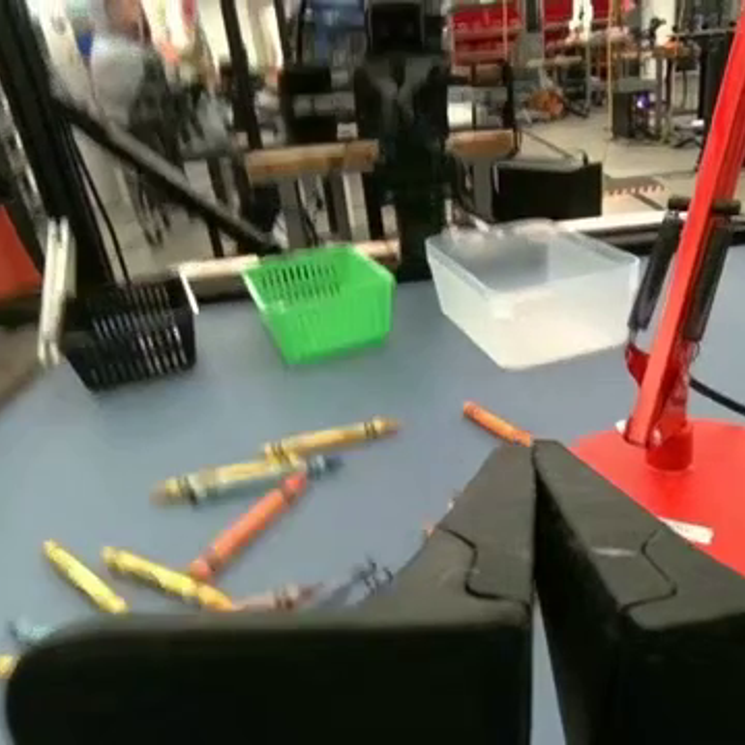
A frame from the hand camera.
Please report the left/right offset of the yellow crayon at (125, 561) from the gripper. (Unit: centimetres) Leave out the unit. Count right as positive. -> -17.5
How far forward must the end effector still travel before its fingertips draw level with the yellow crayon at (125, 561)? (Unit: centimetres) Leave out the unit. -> 17.9
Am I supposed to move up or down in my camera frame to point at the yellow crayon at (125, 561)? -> down
